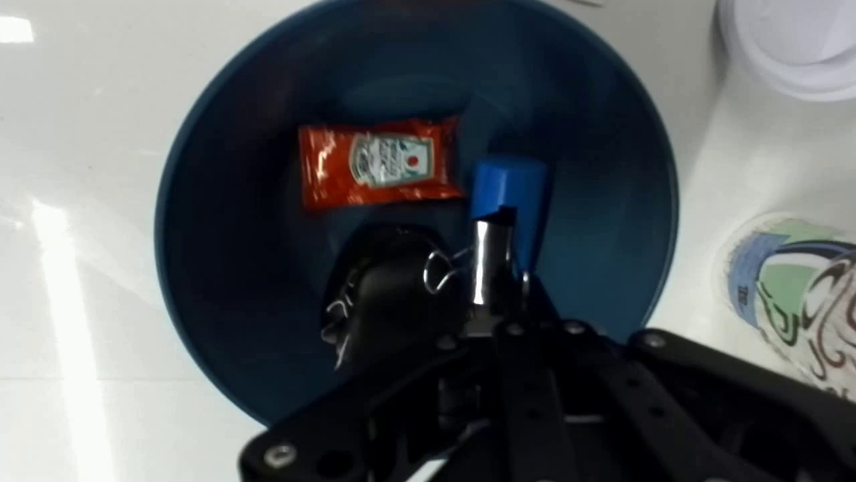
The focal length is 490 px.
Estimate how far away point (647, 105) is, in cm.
15.6
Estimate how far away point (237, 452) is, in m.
0.268
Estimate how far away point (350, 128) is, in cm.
19.3
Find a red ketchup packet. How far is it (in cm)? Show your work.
Location: (376, 165)
Edge pixels: (301, 168), (450, 158)
Size in pixels = sqrt((450 - 301)^2 + (168 - 158)^2) = 149 px
Actual size ≈ 5.9 cm
Depth = focal length * actual size / size in pixels = 490 * 5.9 / 149 = 19.4 cm
